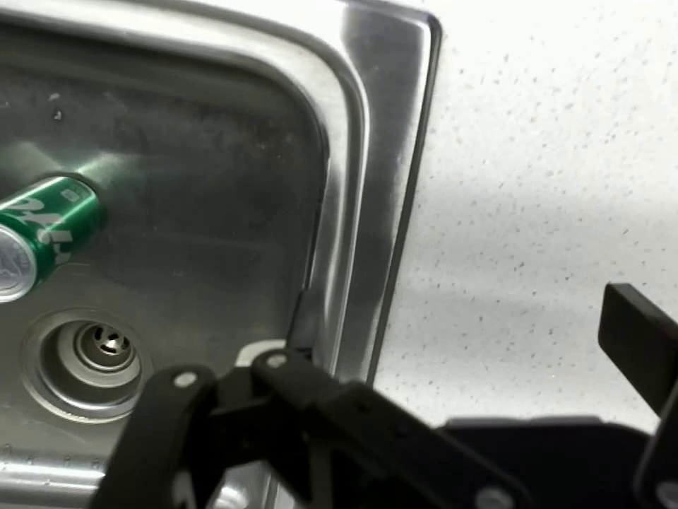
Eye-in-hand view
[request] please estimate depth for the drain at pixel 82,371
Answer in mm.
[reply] 511 millimetres
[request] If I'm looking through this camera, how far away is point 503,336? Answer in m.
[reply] 0.323 metres
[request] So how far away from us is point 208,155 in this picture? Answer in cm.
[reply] 40.5 centimetres
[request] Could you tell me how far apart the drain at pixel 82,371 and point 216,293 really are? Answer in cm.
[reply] 17.3 centimetres
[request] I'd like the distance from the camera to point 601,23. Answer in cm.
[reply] 25.9 centimetres
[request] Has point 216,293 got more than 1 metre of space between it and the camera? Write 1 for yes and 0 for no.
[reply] 0
